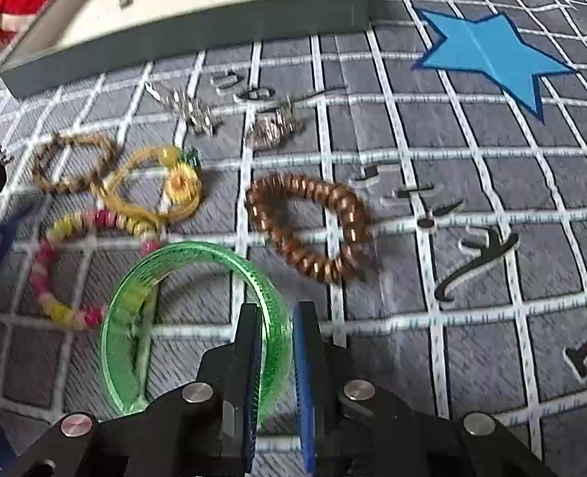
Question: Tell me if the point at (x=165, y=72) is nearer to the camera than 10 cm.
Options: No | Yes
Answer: No

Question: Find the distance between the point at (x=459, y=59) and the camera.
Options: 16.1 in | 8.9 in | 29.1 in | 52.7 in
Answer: 8.9 in

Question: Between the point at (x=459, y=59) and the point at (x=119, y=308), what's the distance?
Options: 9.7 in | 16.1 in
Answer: 9.7 in

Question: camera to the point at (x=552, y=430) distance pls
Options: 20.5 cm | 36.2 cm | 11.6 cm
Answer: 11.6 cm

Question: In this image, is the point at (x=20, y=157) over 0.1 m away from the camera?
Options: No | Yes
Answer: Yes

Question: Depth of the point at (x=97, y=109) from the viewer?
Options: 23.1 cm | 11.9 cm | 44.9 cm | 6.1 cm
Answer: 23.1 cm

